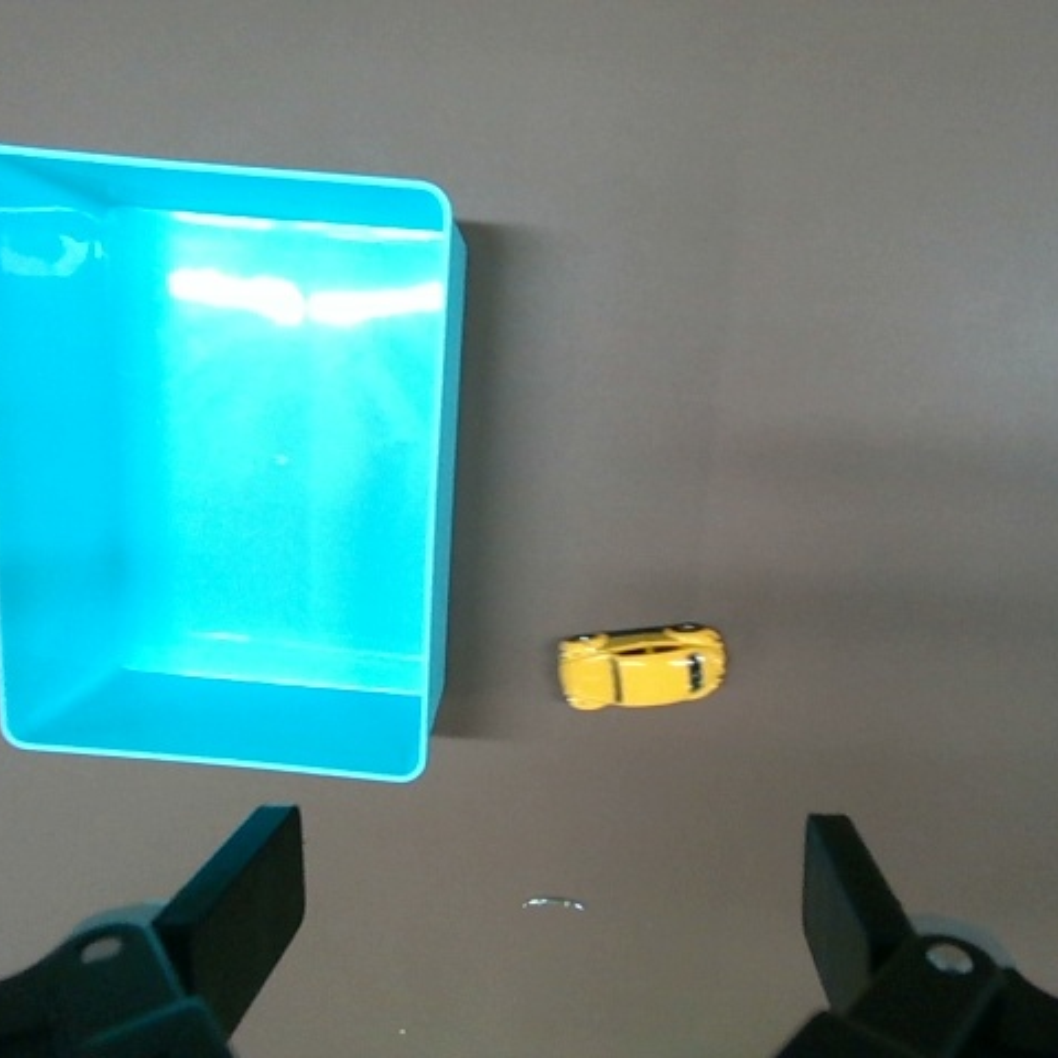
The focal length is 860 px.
(1) How wide is the car where the fingers would close on it?
Solution: Approximately 0.047 meters
(2) What would a ruler say the car is, lengthwise?
Solution: Approximately 0.109 meters
(3) In this picture, how far from the camera is the car?
Solution: Approximately 0.537 meters
(4) Estimate how far from the lens the bin is.
Solution: Approximately 0.550 meters
